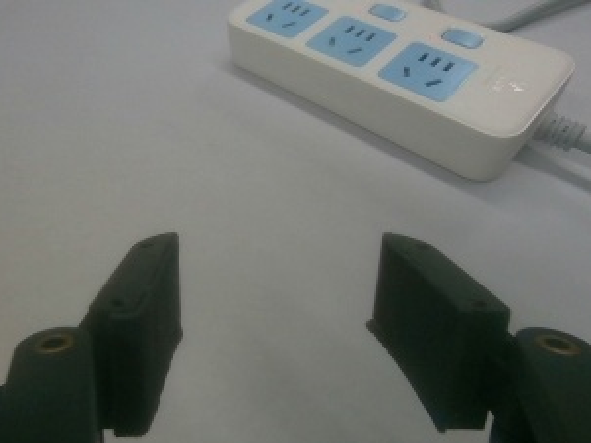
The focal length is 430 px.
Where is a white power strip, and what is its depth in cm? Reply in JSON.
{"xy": [450, 85], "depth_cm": 19.0}
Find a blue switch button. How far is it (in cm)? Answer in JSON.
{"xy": [458, 36], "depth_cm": 21.0}
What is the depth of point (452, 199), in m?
0.192
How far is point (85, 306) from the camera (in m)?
0.178
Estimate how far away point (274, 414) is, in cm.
14.8
